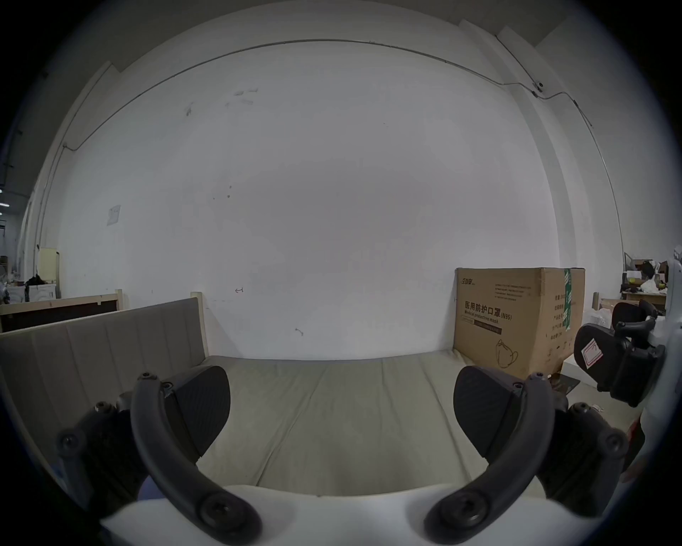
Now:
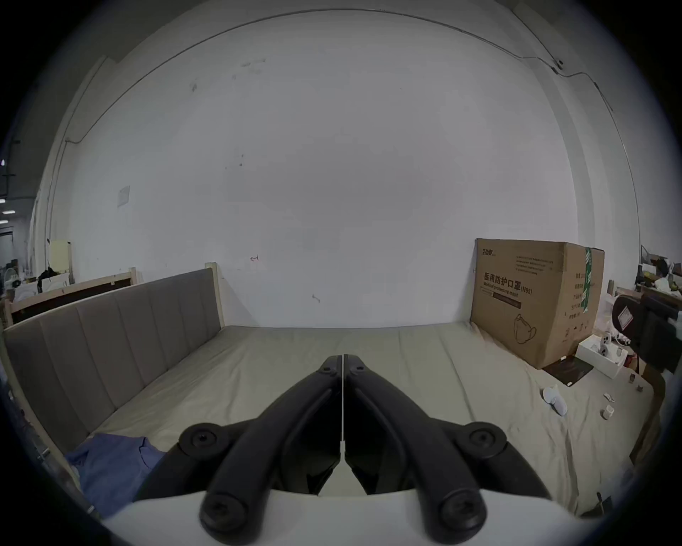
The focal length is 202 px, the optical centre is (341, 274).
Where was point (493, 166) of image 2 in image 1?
[472, 196]
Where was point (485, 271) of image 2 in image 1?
[465, 299]
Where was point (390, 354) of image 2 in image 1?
[372, 385]
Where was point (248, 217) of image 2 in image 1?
[234, 249]
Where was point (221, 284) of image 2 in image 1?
[206, 314]
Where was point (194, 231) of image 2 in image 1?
[180, 259]
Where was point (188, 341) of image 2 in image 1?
[173, 369]
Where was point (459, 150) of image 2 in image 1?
[438, 183]
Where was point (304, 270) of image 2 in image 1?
[287, 303]
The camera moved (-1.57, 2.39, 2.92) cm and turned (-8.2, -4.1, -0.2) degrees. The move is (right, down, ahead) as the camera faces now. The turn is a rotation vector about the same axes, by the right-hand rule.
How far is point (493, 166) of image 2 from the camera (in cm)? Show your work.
In image 1: (472, 196)
Lens distortion: too large to triangulate
Depth ≈ 91.0 cm
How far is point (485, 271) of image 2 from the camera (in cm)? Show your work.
In image 1: (465, 299)
Lens distortion: too large to triangulate
Depth ≈ 93.6 cm
